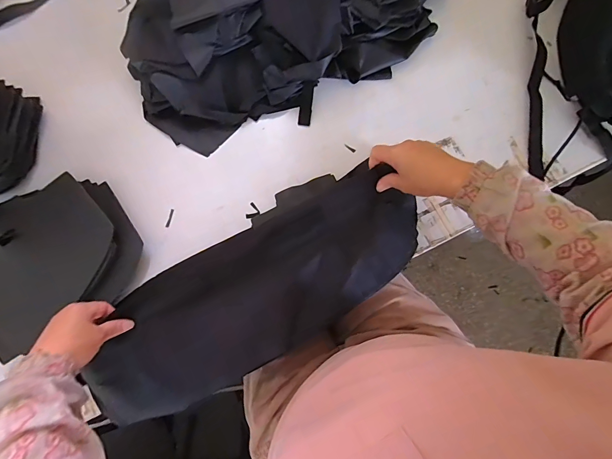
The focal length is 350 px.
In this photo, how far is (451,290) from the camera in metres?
1.242

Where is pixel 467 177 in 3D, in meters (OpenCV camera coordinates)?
(0.192, -0.061, 0.400)

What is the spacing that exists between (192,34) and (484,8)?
50.7 cm

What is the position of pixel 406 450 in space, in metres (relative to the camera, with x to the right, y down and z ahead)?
(0.074, 0.163, 0.252)

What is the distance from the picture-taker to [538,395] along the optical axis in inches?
9.60

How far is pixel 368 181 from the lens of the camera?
52.0 centimetres

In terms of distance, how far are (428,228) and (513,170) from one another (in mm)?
183

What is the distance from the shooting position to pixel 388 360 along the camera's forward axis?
0.369 meters

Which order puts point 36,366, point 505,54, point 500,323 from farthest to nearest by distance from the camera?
point 500,323
point 505,54
point 36,366

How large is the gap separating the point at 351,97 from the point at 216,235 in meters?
0.328

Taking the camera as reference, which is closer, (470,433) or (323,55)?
(470,433)

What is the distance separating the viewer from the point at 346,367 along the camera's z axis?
404 mm

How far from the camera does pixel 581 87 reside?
538mm

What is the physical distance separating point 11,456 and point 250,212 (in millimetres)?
378

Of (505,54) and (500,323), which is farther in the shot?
(500,323)

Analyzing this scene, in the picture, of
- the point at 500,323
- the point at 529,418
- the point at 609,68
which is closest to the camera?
the point at 529,418

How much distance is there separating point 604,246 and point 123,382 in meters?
0.604

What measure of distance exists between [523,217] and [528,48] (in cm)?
38.4

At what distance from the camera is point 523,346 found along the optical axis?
1.191 metres

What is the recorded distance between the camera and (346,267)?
50.4 cm

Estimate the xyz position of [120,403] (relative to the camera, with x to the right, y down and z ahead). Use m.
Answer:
(-0.261, 0.246, 0.499)

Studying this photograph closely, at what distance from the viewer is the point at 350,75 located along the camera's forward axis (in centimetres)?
58.2

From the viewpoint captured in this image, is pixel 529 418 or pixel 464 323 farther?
pixel 464 323
